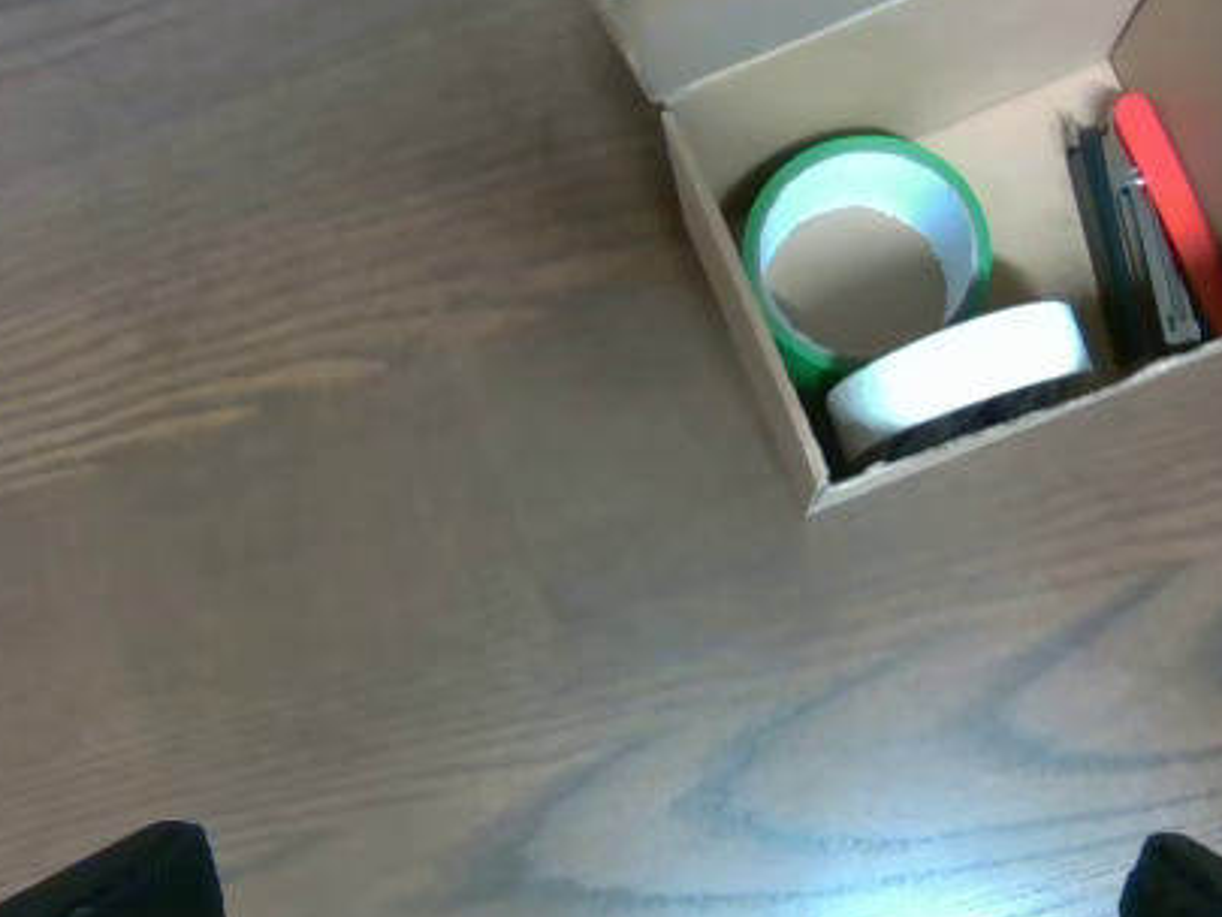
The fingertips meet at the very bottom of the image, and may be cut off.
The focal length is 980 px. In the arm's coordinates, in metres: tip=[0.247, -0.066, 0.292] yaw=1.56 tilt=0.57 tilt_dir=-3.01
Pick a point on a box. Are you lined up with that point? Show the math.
Box: pixel (770, 67)
Going straight down, the gripper lands at: (724, 699)
Offset right in the image ~ 0.016 m
Offset up in the image ~ 0.211 m
Image right, in the arm's axes = (cos(yaw), sin(yaw)) = (cos(1.56), sin(1.56)) = (0.011, 1.000)
Image up, in the arm's axes = (-sin(yaw), cos(yaw)) = (-1.000, 0.011)
Move = offset right * image right + offset up * image up = 0.016 * (0.011, 1.000) + 0.211 * (-1.000, 0.011) = (-0.211, 0.018) m
Goal = tip + move = (0.247, -0.066) + (-0.211, 0.018) = (0.036, -0.048) m
Length of the move = sqrt((-0.211)**2 + 0.018**2) = 0.212 m
Lined up (within 0.02 m)? 0.212 >= 0.02, so no
